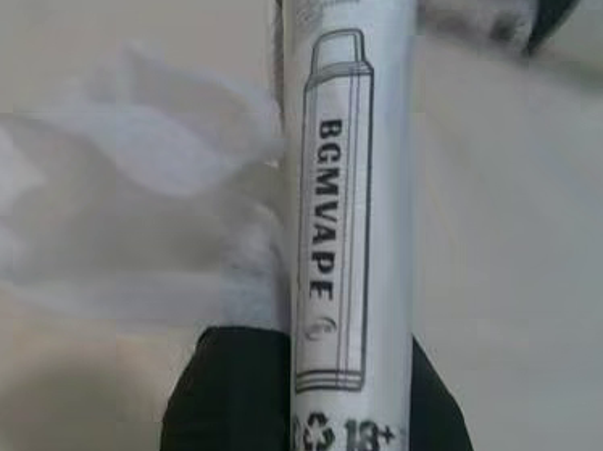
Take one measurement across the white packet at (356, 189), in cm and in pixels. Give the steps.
True size ~ 1.3 cm
Edges: (292, 188), (408, 190)
Size in pixels = sqrt((408 - 292)**2 + (190 - 188)**2) = 116 px
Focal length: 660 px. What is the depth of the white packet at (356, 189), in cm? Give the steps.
Distance from the camera = focal length * true size / size in pixels = 660 * 1.3 / 116 = 7.4 cm
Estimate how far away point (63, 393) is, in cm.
21.1
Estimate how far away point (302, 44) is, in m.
0.086
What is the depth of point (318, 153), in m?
0.076
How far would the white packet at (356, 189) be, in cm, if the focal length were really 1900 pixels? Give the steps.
Distance from the camera = focal length * true size / size in pixels = 1900 * 1.3 / 116 = 21.3 cm
